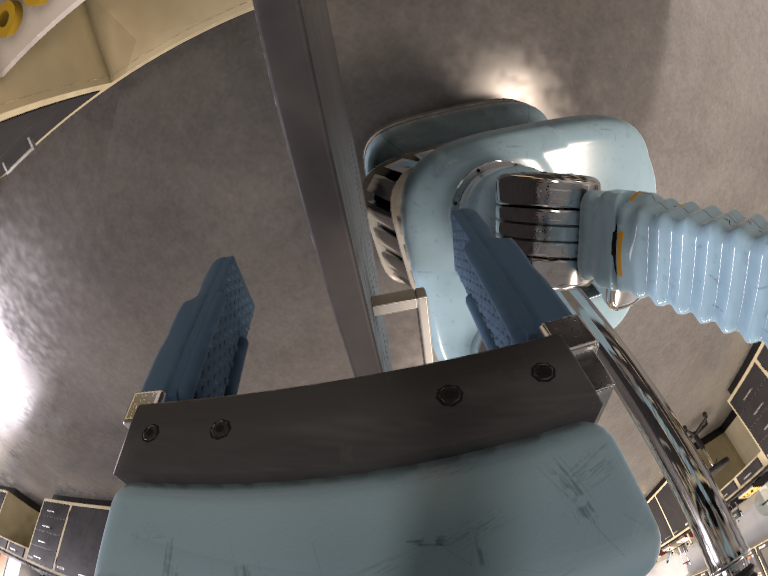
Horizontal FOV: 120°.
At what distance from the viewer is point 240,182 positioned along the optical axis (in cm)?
93.5

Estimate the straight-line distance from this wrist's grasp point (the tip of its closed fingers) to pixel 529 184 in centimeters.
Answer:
23.1

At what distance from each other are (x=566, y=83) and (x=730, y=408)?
4187 millimetres

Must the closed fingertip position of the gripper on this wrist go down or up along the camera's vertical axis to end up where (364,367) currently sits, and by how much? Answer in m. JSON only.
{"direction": "down", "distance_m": 0.058}

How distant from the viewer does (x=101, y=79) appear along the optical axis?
566 mm

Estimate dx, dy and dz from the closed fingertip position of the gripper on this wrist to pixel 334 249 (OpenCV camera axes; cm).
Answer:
(-0.7, -0.6, 1.4)

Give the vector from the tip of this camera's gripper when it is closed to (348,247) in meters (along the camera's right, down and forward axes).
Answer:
(0.000, -0.007, 0.014)

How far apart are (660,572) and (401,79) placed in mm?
8384

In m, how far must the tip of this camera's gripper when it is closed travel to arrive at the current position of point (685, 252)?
0.23

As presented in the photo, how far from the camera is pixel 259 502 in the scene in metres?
0.05

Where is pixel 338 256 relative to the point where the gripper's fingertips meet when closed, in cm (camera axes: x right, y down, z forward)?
(-0.5, -0.3, 1.6)

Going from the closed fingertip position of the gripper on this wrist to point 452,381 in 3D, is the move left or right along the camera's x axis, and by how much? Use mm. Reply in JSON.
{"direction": "right", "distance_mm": 28}

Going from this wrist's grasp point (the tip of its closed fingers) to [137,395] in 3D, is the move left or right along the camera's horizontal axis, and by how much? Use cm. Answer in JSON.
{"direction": "left", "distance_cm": 5.2}

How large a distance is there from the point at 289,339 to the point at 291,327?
0.06 meters

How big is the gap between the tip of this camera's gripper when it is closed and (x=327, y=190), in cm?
3.1

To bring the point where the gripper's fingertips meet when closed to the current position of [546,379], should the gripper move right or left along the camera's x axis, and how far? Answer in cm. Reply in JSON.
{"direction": "right", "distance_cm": 4.5}

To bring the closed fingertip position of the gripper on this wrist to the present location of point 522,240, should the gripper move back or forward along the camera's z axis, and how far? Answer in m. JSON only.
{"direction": "forward", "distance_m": 0.175}

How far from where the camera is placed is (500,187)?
34.3cm

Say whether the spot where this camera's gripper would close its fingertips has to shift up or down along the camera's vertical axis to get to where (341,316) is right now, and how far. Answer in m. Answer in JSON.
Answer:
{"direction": "down", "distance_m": 0.026}

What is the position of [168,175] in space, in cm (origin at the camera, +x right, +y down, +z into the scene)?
(-61.5, -32.1, 88.8)
